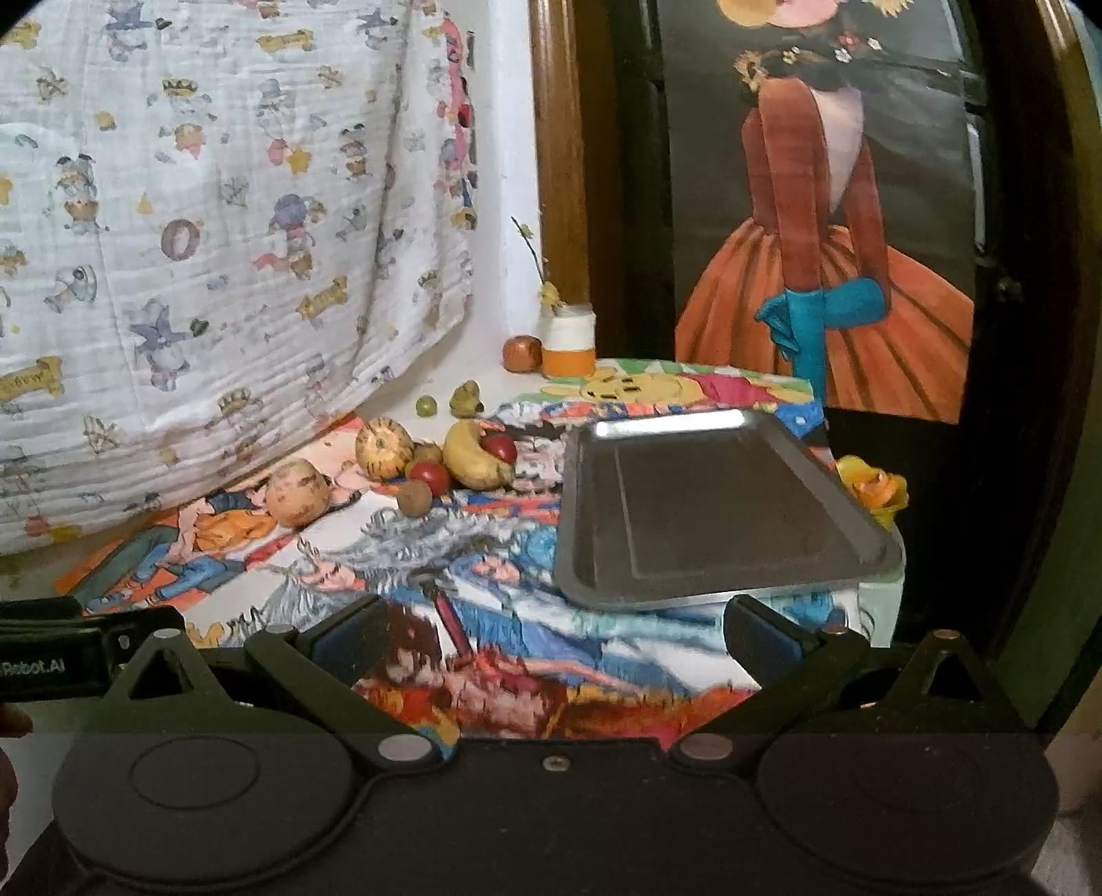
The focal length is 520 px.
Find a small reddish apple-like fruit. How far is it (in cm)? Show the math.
Pixel: (434, 474)
Opposite edges: (414, 464), (449, 488)
Span in the image = sqrt((449 - 414)**2 + (488 - 464)**2) = 42 px
Physical span ~ 3.3 cm
Depth = focal length * physical span / span in the image = 520 * 3.3 / 42 = 40.9 cm
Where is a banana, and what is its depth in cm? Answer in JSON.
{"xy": [476, 468], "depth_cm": 38.6}
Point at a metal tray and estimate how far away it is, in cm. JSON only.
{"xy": [690, 508], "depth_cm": 35.2}
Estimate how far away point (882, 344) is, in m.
0.779
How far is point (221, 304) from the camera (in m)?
0.345
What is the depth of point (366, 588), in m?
0.279
